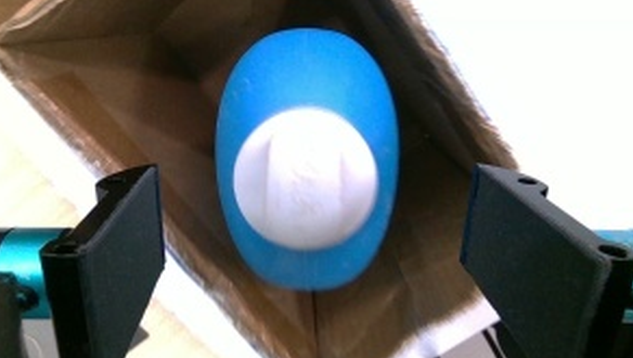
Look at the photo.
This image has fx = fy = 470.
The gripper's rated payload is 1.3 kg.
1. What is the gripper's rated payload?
1.3 kg
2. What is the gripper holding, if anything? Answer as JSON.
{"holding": null}
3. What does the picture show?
A blue, rounded item with a round white top sits inside an open cardboard box, between the two jaws of a gripper.
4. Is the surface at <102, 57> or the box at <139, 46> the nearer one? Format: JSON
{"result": "surface at <102, 57>"}
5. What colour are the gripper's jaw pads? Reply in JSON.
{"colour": "black"}
